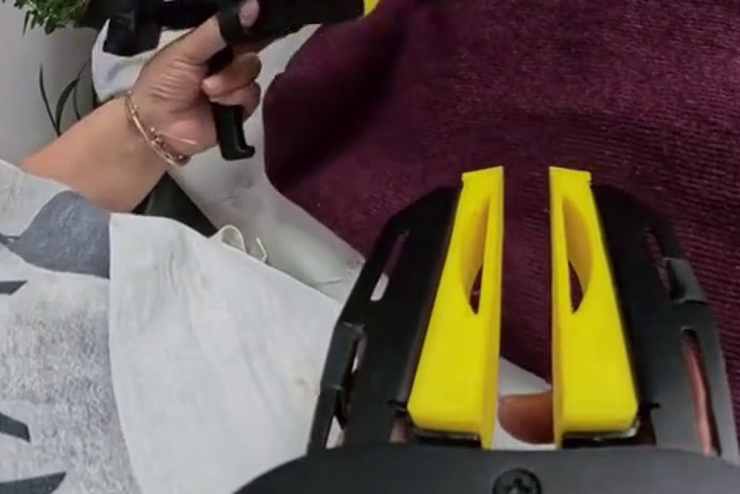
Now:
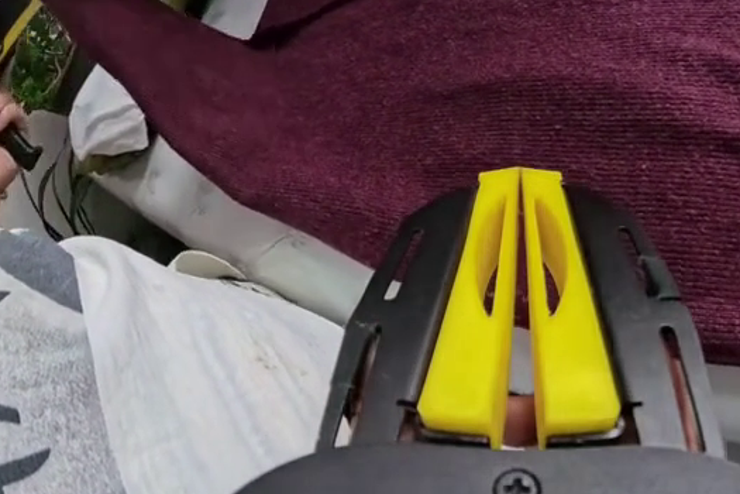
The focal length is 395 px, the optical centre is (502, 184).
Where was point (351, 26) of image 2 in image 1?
[429, 2]
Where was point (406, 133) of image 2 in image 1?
[484, 148]
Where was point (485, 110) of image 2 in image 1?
[581, 146]
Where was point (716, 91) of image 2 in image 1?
out of view
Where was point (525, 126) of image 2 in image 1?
[624, 176]
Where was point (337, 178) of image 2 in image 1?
[399, 182]
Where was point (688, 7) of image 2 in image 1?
out of view
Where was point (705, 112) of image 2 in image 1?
out of view
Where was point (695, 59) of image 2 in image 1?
out of view
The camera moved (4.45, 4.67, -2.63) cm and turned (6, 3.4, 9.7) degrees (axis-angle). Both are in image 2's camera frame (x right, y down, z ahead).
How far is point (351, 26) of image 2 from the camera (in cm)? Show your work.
In image 1: (429, 2)
Lens distortion: too large to triangulate
Depth ≈ 37.0 cm
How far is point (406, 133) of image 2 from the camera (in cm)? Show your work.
In image 1: (484, 148)
Lens distortion: small
With the camera's turn undone = (484, 148) rotated by (-6, -3.4, -9.7) degrees = (458, 195)
Shift in y = 195 - 133 = 62 px
Pixels from centre = 195 - 184 = 11 px
Depth = (focal length · move down - pixels from centre · move ahead) / shift = (395 · 4.67 - 11 · (-2.63)) / 62 = (1844.65 - (-28.93)) / 62 = 1873.58 / 62 = 30.2 cm
